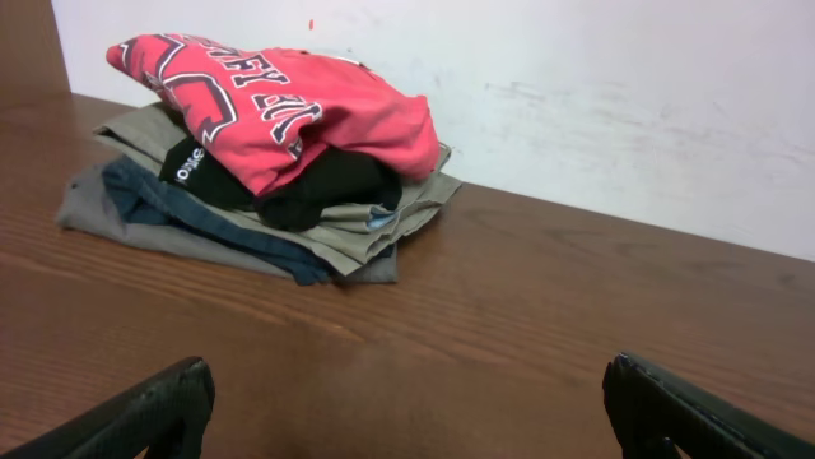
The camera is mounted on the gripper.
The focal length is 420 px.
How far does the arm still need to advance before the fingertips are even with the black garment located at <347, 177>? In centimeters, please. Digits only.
26.4
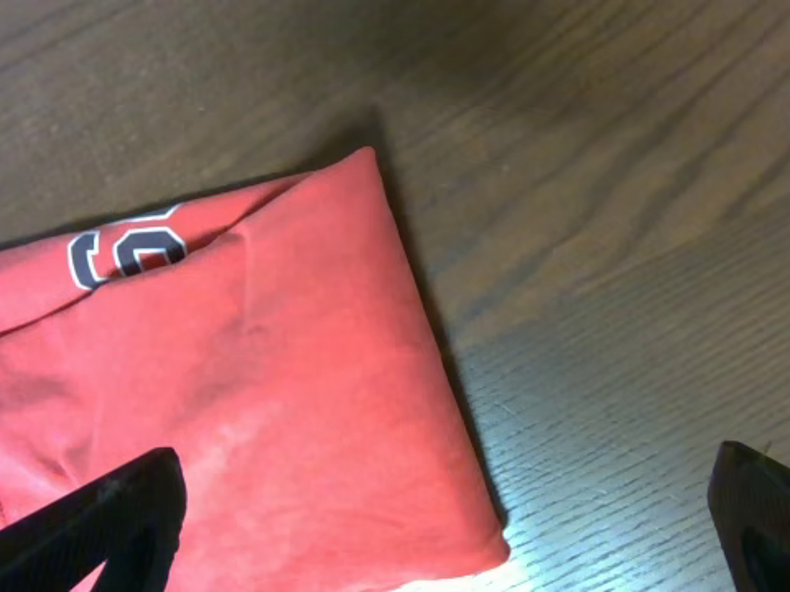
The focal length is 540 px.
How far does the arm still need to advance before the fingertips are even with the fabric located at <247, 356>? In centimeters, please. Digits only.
9.8
